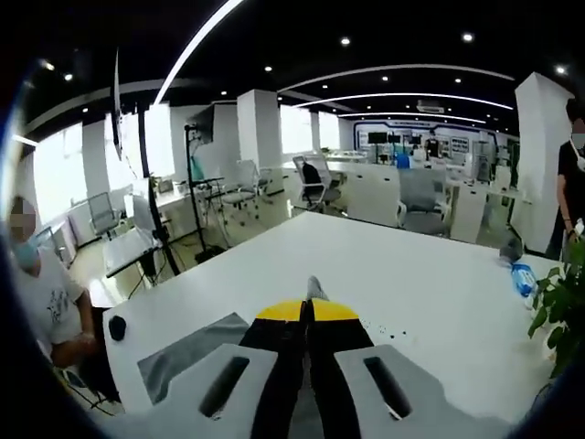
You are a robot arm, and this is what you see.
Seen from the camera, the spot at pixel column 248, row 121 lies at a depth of 399 cm.
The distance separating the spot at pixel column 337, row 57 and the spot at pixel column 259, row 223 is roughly 329 cm.
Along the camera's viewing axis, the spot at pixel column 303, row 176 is 253 cm out.
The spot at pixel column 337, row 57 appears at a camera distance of 261 cm.
